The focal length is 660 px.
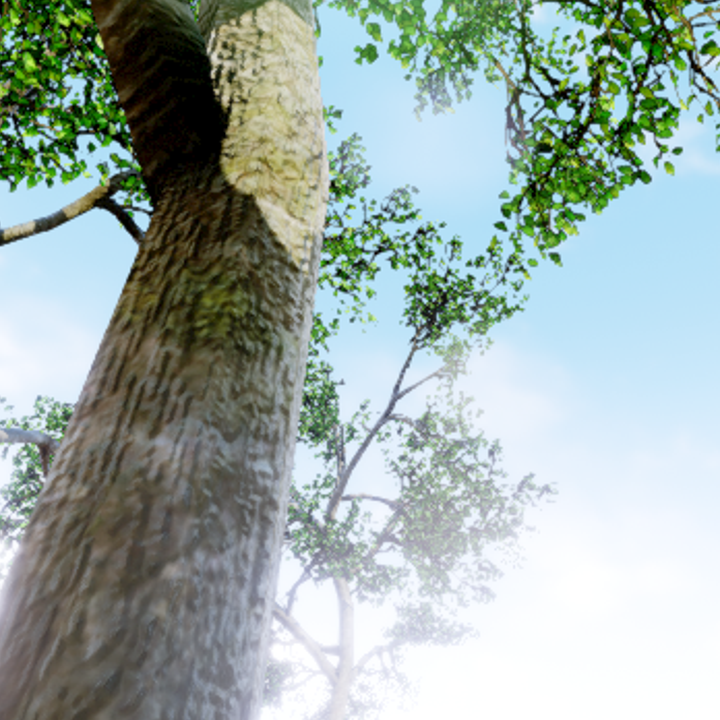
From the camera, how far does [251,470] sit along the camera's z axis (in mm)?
1576

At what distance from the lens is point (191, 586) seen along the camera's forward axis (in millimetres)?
1369

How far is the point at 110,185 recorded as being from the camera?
1544 cm

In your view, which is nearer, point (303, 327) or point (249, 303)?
point (249, 303)

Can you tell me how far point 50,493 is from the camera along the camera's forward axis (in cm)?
147

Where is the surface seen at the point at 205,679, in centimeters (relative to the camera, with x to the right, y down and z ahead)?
(-26, 56, 133)

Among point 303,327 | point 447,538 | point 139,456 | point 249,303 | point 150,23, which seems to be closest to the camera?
point 139,456

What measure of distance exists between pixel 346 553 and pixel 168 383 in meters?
31.8

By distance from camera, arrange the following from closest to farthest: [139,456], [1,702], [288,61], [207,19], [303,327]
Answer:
[1,702] < [139,456] < [303,327] < [288,61] < [207,19]

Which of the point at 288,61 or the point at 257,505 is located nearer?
the point at 257,505

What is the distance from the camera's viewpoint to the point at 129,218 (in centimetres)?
1633

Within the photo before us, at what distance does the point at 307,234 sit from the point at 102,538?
1028 mm

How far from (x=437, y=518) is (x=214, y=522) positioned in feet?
128

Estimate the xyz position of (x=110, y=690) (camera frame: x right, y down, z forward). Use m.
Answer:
(-0.39, 0.53, 1.24)

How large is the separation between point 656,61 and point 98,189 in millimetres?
12469

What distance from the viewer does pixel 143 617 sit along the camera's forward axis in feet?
4.31

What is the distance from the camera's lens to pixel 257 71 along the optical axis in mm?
2271

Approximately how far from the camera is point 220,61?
2332 mm

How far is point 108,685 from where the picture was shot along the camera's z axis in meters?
1.24

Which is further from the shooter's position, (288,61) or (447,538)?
(447,538)

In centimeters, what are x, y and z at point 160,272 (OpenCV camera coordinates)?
(-50, -24, 179)

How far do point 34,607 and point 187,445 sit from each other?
0.36 m

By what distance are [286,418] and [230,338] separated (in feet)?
0.79
